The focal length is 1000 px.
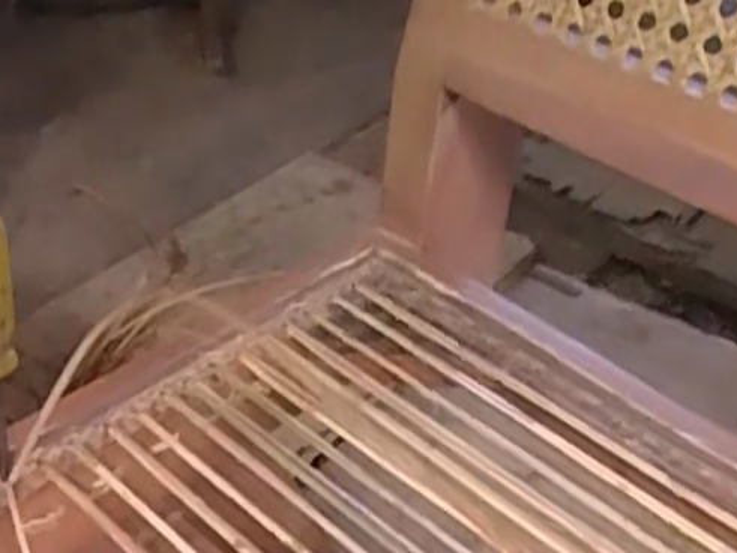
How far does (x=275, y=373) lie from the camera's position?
0.514 m

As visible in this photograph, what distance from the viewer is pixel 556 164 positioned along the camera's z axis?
1.398m

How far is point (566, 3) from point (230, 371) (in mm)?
240

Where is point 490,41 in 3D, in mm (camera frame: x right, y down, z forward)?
(60, -116, 496)

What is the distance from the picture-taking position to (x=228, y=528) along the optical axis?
1.384 feet

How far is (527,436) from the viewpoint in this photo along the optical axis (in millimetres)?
469

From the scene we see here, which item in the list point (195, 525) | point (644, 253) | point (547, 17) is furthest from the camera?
point (644, 253)

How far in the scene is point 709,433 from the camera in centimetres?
47.7

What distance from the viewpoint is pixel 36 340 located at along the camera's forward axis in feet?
3.977

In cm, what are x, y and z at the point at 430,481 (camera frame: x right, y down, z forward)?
(2.8, 9.2, 45.0)

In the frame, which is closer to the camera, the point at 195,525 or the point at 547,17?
the point at 195,525

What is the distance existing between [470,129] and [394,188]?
0.058 m

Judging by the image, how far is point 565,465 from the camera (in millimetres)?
459

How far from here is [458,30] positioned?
511 mm

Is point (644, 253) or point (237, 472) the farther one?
point (644, 253)

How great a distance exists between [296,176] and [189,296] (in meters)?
0.418

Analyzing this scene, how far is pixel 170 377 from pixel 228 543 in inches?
4.09

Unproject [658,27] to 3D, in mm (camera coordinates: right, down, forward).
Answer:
(127, -109, 439)

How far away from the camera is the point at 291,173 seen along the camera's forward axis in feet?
5.013

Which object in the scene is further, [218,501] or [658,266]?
[658,266]

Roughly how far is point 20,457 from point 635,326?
0.974 meters

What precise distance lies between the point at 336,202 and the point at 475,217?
928mm

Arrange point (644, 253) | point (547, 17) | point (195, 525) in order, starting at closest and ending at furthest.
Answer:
point (195, 525), point (547, 17), point (644, 253)
